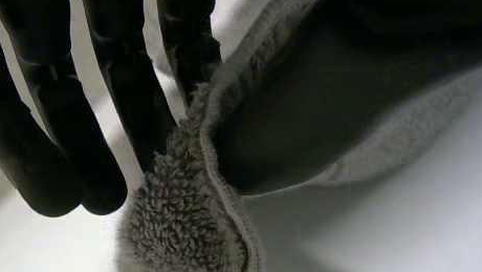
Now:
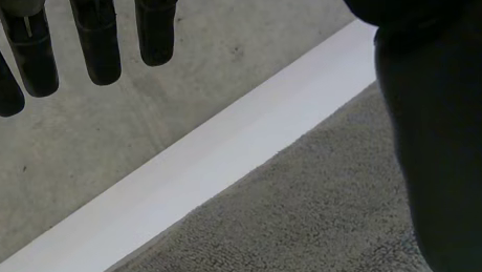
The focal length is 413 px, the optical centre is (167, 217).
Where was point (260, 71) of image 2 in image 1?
out of view
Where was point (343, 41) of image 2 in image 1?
out of view
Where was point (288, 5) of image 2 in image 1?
out of view
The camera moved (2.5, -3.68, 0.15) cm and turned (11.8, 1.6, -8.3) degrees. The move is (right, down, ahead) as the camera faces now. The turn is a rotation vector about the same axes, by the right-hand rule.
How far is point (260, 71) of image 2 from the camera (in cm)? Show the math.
Match in image 1: out of view, so can't triangulate
Depth by eye ≈ 76.1 cm
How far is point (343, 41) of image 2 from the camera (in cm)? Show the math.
Match in image 1: out of view, so can't triangulate
Depth by eye ≈ 71.1 cm
